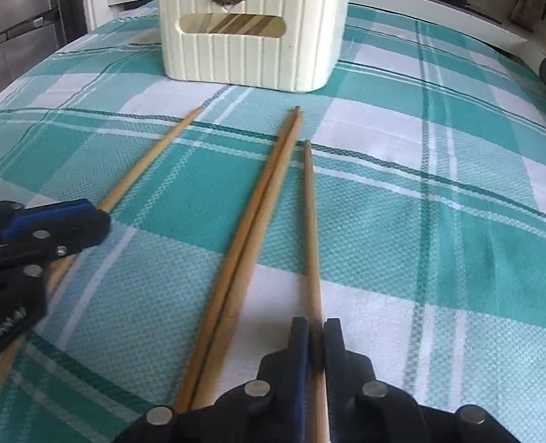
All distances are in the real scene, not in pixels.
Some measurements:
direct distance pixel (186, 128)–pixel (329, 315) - 0.165 m.
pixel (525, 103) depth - 0.302 m.
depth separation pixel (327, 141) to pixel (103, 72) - 0.099 m.
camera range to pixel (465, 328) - 0.121 m.
